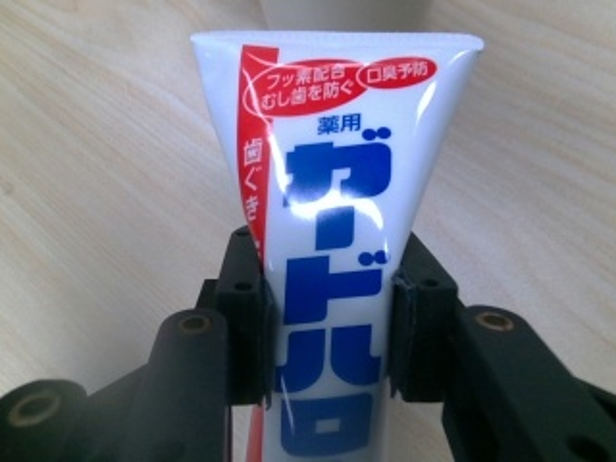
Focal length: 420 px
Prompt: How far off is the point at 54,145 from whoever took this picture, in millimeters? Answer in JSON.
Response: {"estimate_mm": 187}

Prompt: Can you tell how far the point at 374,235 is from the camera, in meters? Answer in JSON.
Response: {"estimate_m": 0.080}

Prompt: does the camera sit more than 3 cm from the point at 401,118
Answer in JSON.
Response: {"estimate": true}

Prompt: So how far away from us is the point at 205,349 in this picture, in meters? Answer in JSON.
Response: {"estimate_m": 0.063}

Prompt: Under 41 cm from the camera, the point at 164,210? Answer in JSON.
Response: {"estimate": true}

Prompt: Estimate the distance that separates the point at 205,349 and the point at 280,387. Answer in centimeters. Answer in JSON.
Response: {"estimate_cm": 2.8}

